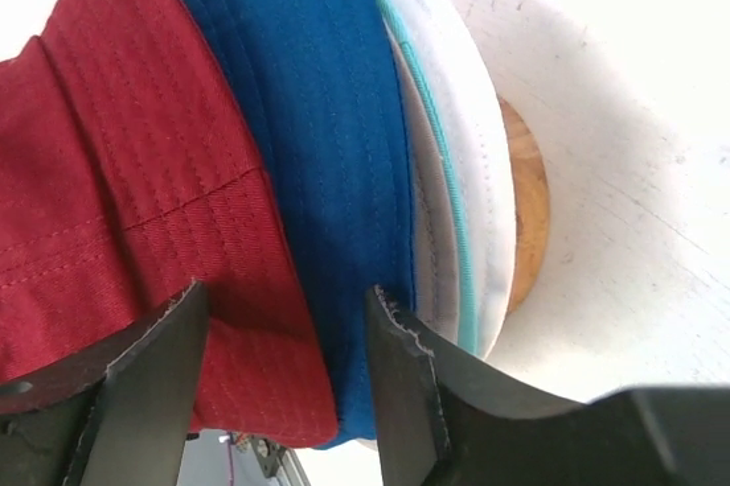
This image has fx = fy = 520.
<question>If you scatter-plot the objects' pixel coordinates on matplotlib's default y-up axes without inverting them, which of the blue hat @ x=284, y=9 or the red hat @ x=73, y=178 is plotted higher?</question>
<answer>the red hat</answer>
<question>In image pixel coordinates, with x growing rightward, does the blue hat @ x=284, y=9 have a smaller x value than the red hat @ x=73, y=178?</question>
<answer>no</answer>
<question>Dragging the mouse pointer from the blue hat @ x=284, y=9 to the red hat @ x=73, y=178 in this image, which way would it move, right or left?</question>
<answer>left</answer>
